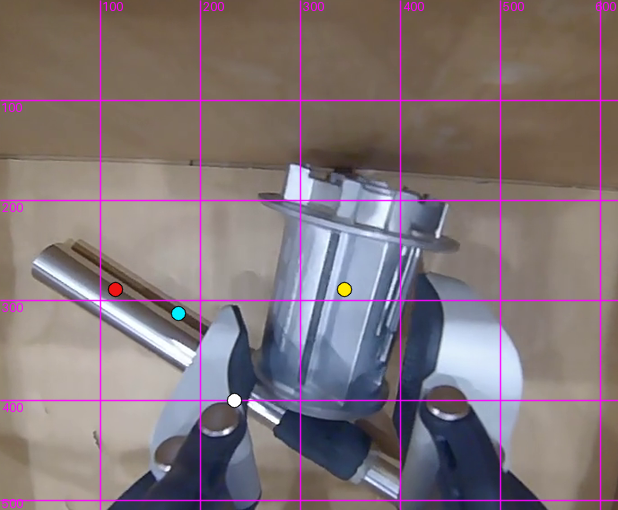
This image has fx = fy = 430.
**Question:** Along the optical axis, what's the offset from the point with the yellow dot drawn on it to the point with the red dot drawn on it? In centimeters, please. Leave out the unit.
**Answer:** 4.5

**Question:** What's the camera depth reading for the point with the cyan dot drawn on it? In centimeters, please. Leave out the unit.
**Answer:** 16.5

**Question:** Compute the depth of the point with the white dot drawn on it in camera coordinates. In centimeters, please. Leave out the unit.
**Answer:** 9.3

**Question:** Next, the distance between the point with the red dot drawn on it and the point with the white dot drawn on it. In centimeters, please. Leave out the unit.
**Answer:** 8.6

